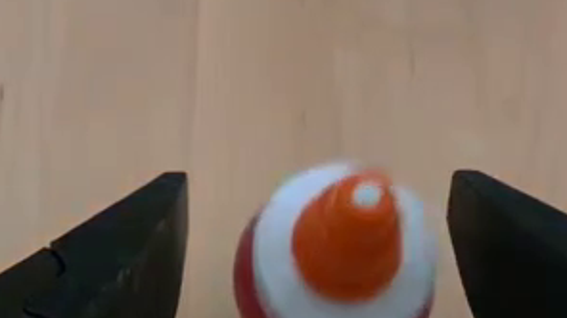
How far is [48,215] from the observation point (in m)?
0.192

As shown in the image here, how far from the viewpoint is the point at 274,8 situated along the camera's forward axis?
0.734 feet

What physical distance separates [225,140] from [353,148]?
0.042 m

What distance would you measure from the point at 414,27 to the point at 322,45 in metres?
0.034

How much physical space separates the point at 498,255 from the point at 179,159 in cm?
12.9

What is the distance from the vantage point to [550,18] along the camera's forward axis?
22.7 cm

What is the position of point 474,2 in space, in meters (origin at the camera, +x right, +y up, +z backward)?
(0.070, 0.058, -0.228)

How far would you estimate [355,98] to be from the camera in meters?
0.212

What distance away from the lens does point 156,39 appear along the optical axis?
21.7cm

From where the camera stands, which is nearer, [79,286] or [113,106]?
[79,286]

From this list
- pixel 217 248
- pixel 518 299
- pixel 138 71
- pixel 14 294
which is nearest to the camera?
pixel 14 294

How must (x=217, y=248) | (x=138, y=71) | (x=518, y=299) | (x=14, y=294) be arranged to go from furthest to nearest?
(x=138, y=71) > (x=217, y=248) > (x=518, y=299) > (x=14, y=294)

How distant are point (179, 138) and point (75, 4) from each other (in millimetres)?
68

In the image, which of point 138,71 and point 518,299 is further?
point 138,71

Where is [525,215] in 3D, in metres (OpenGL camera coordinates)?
(0.033, -0.007, -0.088)

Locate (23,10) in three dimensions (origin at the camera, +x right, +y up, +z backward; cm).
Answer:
(-9.6, 5.5, -21.9)

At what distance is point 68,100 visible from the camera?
0.207 m

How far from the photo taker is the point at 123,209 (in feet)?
0.290

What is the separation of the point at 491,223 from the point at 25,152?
0.158 metres

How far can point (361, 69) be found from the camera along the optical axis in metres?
0.216

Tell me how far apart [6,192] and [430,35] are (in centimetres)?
15.3

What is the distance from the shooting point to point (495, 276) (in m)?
0.092

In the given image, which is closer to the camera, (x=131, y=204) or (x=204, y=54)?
(x=131, y=204)
